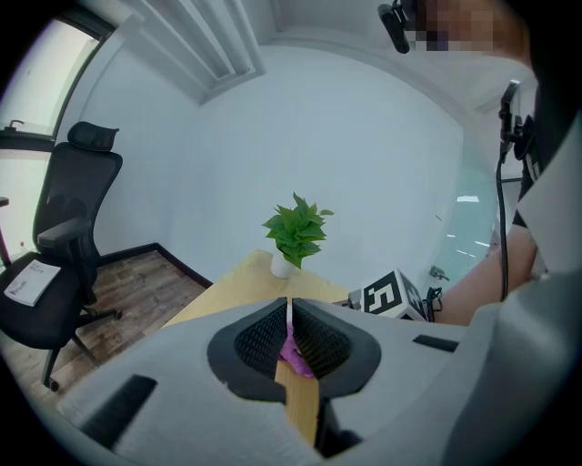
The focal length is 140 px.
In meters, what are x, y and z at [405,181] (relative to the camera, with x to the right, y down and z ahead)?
(0.850, -0.371, 0.814)

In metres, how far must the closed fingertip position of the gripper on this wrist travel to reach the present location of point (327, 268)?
0.936

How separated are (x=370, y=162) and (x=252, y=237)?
40.52 inches

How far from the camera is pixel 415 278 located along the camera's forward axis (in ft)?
2.922

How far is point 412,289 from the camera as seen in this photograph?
13.2 centimetres

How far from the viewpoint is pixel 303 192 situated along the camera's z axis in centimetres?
93.1

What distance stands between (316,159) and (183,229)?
1.339 m

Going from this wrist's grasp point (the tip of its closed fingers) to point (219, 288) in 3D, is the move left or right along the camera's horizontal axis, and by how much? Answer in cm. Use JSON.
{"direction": "left", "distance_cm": 18.8}

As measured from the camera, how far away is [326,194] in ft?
2.988

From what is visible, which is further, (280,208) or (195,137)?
(195,137)

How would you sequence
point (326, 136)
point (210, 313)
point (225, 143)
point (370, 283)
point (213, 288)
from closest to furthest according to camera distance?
point (370, 283) → point (210, 313) → point (213, 288) → point (326, 136) → point (225, 143)

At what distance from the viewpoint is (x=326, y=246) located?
3.141 ft

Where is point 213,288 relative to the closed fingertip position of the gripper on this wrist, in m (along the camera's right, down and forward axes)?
(-0.201, 0.089, 0.194)

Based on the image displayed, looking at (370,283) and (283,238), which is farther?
(283,238)

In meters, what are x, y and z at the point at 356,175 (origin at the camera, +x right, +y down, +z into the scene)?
(0.461, -0.391, 0.862)

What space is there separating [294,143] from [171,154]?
4.050 feet

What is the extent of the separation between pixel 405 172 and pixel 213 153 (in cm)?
153.4

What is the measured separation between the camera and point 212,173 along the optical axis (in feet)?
3.308

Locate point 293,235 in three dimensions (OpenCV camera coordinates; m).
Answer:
(0.008, 0.011, 0.384)

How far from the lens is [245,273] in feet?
1.402

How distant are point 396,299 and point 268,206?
0.940m

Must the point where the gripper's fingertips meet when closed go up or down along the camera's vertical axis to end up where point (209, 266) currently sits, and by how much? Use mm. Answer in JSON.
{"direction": "down", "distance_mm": 268}

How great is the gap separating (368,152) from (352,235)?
611 mm

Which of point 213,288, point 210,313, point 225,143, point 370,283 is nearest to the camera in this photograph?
point 370,283

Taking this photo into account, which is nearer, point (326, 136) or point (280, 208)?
point (280, 208)

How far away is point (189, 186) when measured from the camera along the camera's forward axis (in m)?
1.057

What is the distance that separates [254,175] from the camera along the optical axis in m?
0.963
